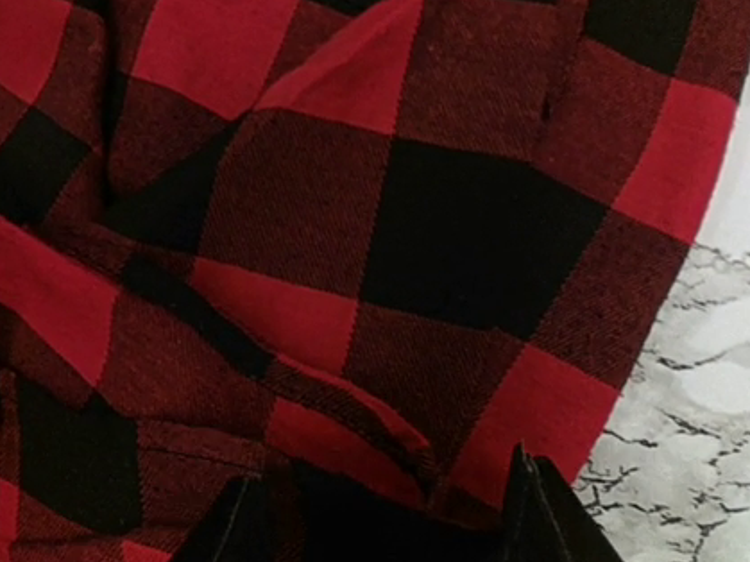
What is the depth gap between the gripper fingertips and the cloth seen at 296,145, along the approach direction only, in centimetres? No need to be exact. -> I'd say 7 cm.
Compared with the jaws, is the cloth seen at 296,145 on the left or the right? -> From what I can see, left.
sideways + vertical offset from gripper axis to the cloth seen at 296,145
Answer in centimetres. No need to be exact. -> The gripper should go 2 cm to the left and 4 cm up.
